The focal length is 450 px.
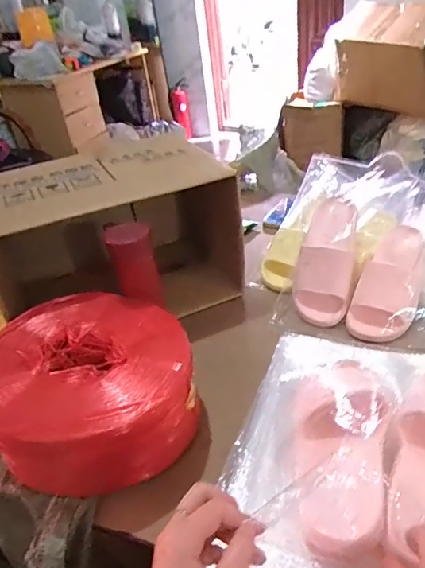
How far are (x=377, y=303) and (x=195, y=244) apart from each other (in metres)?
0.41

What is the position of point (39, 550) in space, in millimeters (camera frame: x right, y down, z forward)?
(-197, 303, 511)

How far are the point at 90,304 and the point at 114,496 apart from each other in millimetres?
278

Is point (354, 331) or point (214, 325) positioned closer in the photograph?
point (354, 331)

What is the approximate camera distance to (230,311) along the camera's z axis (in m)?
0.88

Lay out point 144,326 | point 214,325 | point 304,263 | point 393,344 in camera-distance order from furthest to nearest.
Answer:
point 214,325 > point 304,263 > point 393,344 > point 144,326

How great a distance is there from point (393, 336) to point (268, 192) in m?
0.78

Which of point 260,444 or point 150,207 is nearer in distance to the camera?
point 260,444

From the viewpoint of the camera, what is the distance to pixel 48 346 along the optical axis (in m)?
0.62

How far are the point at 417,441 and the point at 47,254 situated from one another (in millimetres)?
672

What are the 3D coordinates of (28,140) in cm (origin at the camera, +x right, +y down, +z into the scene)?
(-91.2, -71.0, 238.0)

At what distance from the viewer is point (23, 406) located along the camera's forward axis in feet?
1.80

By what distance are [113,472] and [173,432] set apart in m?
0.08

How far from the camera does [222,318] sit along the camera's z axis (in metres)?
0.89

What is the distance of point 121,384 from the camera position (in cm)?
55.3

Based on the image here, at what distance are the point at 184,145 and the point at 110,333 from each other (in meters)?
0.43

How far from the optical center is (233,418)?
0.63m

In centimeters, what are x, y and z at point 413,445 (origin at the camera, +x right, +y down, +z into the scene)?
(22.0, 17.6, 47.2)

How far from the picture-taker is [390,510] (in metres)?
0.43

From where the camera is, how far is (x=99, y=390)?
54.0 centimetres

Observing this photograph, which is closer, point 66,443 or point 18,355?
point 66,443

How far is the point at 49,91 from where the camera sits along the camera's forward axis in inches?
94.92

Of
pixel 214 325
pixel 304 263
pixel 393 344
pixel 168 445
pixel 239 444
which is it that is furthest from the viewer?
pixel 214 325
